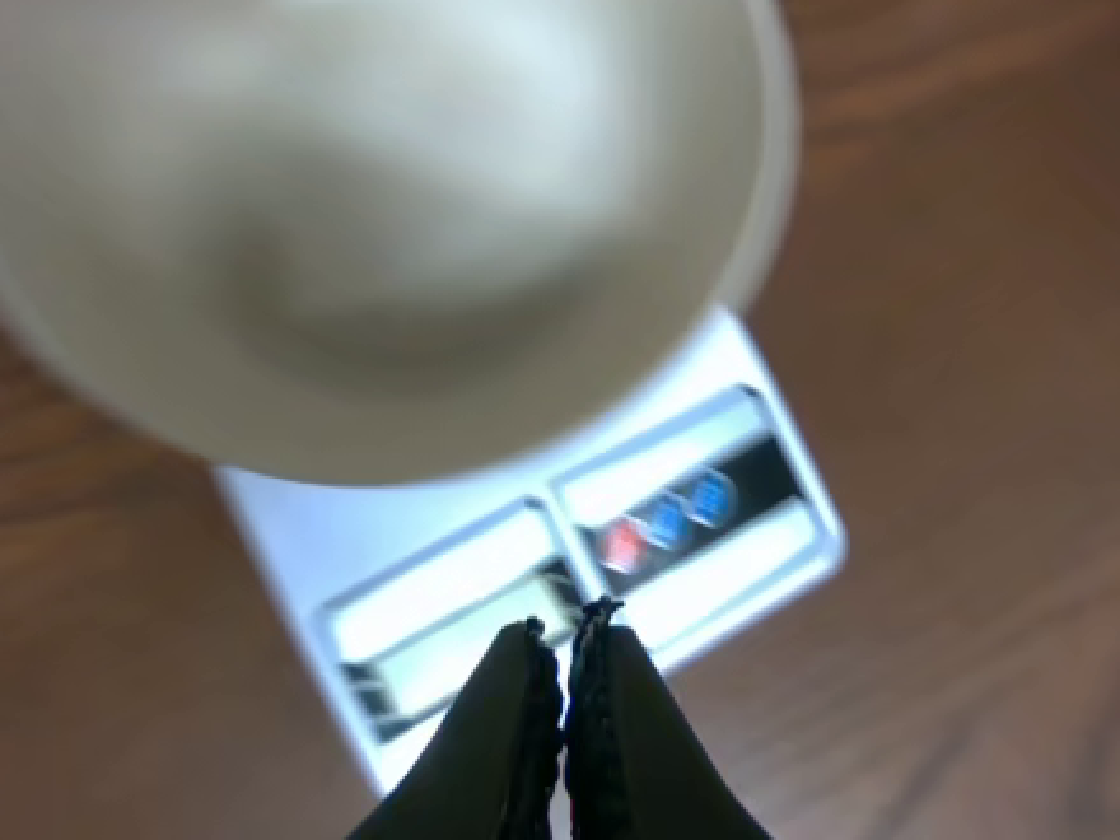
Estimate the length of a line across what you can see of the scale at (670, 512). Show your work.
Physical size ~ 15.4 cm
Edges: (293, 634), (794, 420)
Size in the image = sqrt((794 - 293)**2 + (634 - 420)**2) = 545 px
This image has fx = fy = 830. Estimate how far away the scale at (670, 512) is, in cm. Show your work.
Distance from the camera = focal length * physical size / size in the image = 830 * 15.4 / 545 = 23.5 cm
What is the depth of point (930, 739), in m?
0.257
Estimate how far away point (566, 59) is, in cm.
23.5
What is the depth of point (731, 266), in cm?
16.8
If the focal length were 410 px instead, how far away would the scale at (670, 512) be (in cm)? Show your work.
Distance from the camera = focal length * physical size / size in the image = 410 * 15.4 / 545 = 11.6 cm
